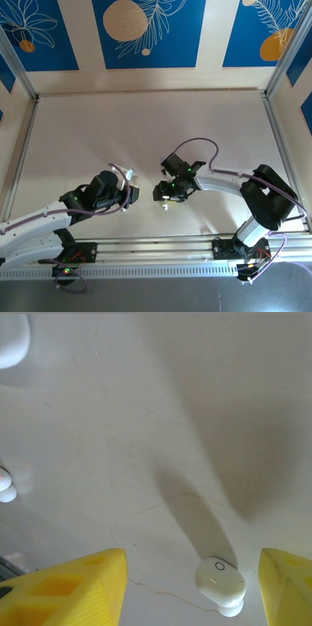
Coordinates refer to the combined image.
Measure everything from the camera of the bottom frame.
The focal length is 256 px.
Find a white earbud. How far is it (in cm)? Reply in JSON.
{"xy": [220, 580], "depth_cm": 10.5}
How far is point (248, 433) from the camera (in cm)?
8.3
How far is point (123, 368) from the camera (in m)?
0.095
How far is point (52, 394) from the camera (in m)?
0.119
